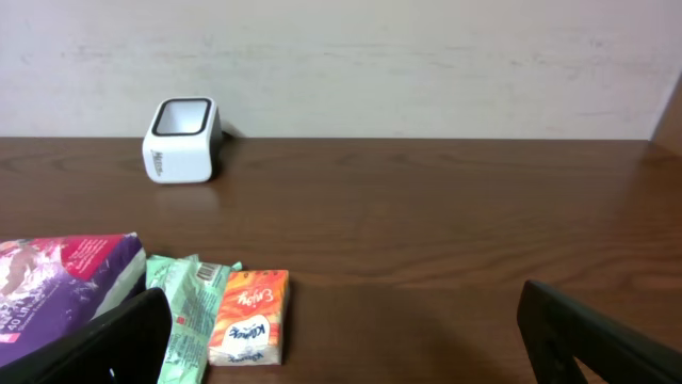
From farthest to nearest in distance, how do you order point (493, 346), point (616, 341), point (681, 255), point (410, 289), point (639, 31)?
point (639, 31)
point (681, 255)
point (410, 289)
point (493, 346)
point (616, 341)

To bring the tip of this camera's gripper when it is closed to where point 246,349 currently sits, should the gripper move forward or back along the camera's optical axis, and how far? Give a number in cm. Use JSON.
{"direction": "forward", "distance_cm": 14.4}

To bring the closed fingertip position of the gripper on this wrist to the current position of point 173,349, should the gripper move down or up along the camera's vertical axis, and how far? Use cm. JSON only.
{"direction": "down", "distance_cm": 7.3}

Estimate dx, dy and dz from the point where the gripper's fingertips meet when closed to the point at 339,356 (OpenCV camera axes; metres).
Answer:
(0.001, 0.088, 0.160)

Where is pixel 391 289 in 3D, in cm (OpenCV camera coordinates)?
(4.8, 8.9, 30.9)

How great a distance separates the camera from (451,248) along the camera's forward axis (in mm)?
358

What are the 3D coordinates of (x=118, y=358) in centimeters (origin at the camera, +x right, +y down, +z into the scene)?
(-4.6, 3.5, 7.2)

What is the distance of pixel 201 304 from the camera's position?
0.271 meters

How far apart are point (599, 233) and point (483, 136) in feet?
0.902

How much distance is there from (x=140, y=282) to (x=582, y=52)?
0.672 meters

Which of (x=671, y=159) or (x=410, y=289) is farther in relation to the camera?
(x=671, y=159)

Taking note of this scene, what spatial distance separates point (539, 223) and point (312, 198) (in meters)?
0.269

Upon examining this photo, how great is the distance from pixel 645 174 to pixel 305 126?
0.521 m

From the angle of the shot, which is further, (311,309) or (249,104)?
(249,104)

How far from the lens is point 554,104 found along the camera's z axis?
1.901ft

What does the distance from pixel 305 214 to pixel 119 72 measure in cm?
41.3

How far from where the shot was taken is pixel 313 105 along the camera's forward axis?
0.584 m

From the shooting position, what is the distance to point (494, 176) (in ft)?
1.607

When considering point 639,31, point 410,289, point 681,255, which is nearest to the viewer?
point 410,289

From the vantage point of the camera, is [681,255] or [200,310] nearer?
[200,310]

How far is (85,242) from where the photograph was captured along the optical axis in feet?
0.924

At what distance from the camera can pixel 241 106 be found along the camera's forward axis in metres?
0.585

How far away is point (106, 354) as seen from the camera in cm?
6.9

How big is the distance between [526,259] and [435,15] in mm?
375

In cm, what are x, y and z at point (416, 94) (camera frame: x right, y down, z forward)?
(13.0, -16.0, 57.4)

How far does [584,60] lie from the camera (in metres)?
0.543

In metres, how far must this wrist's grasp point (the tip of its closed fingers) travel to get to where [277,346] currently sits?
0.169
